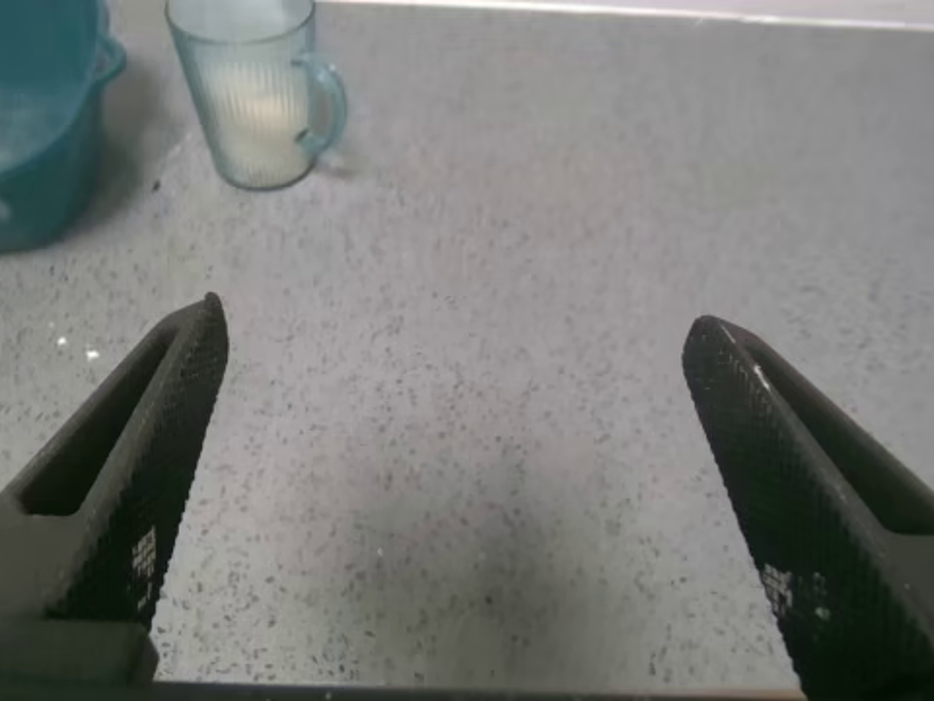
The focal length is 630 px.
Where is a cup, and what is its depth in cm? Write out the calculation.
Location: (251, 88)
Edges: (194, 105), (327, 60)
Size in the image = √((327 − 194)² + (105 − 60)²) = 140 px
Real size ≈ 8.5 cm
Depth = focal length × real size ÷ size in the image = 630 × 8.5 ÷ 140 = 38.2 cm
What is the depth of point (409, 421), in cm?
33.5
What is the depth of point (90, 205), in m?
0.412
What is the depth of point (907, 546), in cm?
7.4
